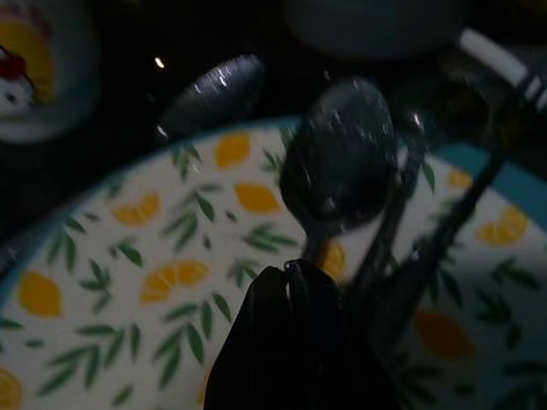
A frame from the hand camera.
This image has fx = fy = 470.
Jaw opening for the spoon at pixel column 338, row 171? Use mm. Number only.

42

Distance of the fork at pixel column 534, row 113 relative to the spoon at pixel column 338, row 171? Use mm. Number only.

81

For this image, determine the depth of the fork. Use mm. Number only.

179

